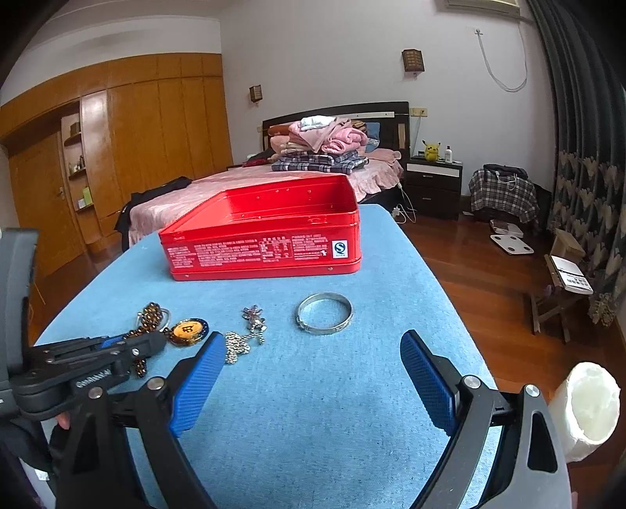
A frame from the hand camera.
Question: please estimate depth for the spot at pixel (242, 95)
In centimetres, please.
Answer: 277.2 centimetres.

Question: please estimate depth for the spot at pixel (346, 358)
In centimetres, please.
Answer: 15.9 centimetres.

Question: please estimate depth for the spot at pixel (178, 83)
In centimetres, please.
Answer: 225.2 centimetres.

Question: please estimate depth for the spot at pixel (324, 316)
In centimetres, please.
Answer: 20.0 centimetres.

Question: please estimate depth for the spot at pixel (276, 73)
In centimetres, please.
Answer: 232.3 centimetres.

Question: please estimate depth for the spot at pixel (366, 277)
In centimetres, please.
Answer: 24.6 centimetres.

